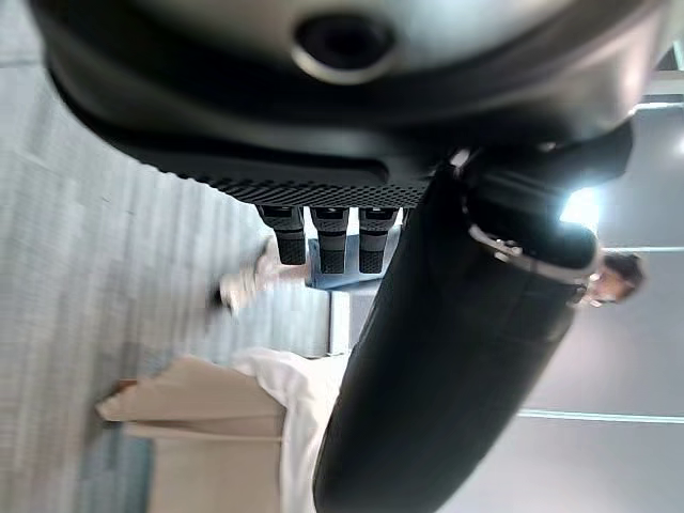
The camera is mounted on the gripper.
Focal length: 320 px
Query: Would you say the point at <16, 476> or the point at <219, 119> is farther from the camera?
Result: point at <16, 476>
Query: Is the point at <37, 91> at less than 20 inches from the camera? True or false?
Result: false
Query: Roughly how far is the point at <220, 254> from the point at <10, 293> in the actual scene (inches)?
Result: 25.7
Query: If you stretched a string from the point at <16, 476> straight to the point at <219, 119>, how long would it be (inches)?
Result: 36.0
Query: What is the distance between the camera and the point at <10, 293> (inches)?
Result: 23.1
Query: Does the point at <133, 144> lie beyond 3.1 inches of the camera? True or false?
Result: false
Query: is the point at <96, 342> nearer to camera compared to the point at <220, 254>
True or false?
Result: true
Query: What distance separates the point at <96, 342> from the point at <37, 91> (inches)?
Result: 21.1
